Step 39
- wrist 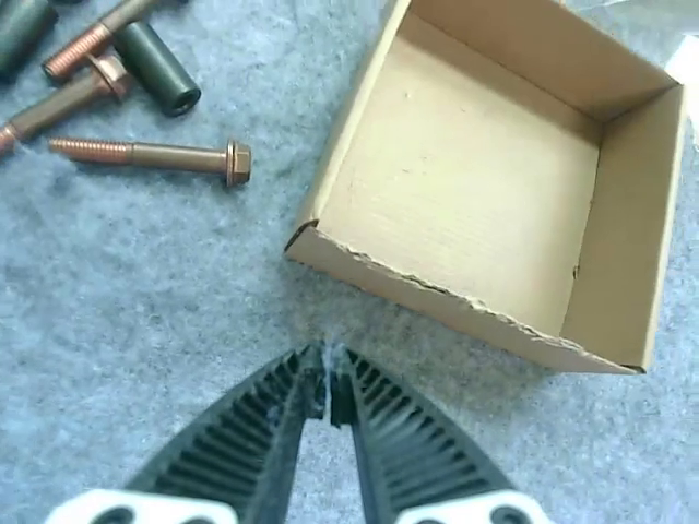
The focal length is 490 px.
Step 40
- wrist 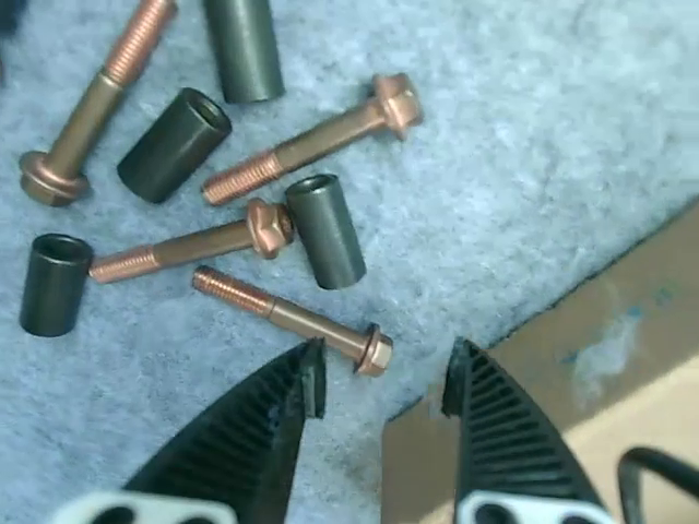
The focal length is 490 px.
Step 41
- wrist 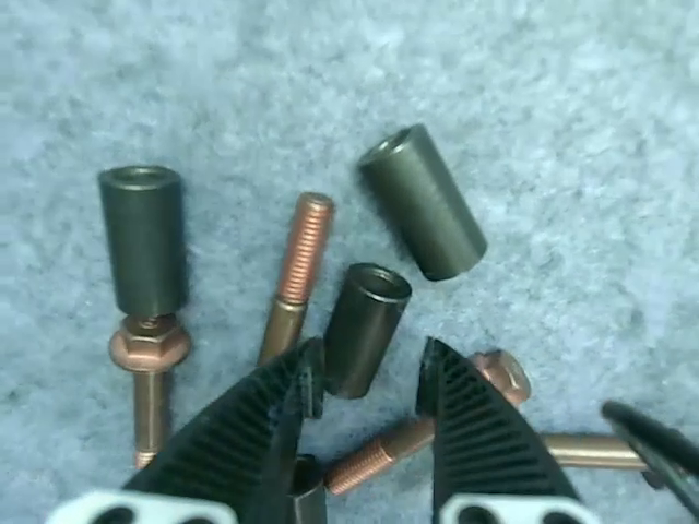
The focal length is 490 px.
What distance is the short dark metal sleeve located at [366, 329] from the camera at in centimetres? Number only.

12.5

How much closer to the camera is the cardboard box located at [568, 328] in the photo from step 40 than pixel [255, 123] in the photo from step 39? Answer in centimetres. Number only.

5.7

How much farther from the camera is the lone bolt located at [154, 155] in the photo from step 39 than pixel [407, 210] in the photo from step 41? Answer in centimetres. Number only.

8.4

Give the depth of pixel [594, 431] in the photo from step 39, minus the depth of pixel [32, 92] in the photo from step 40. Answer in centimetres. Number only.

9.7

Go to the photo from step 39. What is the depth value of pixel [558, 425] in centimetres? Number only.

24.3

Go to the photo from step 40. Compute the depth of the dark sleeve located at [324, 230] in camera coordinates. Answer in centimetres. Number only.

15.5

